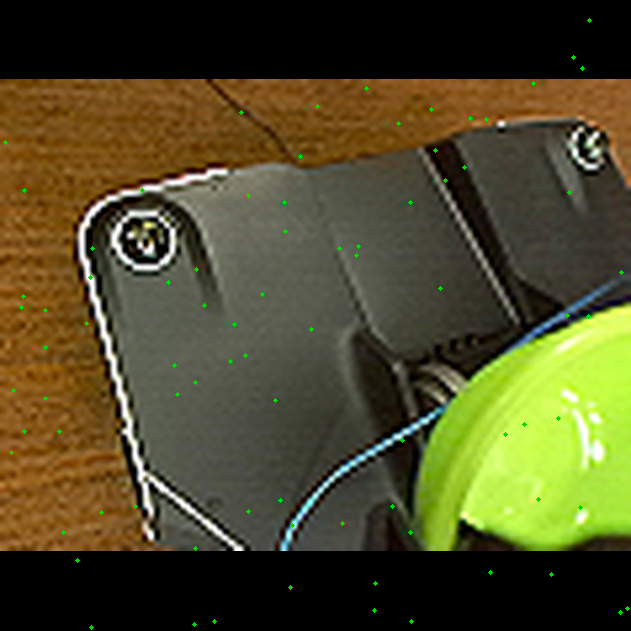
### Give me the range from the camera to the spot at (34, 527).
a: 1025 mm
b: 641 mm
b: 641 mm

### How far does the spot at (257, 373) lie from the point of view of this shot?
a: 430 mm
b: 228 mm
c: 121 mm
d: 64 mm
a: 430 mm

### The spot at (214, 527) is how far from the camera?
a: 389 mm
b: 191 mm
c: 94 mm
a: 389 mm

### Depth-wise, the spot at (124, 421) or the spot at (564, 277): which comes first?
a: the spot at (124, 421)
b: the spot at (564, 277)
a: the spot at (124, 421)

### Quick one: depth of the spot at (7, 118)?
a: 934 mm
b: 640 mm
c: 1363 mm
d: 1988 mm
b: 640 mm

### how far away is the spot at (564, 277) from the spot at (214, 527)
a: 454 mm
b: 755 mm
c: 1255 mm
a: 454 mm

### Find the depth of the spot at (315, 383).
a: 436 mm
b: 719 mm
a: 436 mm

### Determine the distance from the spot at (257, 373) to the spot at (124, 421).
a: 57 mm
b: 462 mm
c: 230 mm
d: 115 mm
d: 115 mm

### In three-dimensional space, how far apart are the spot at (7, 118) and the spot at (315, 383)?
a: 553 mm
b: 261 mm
a: 553 mm

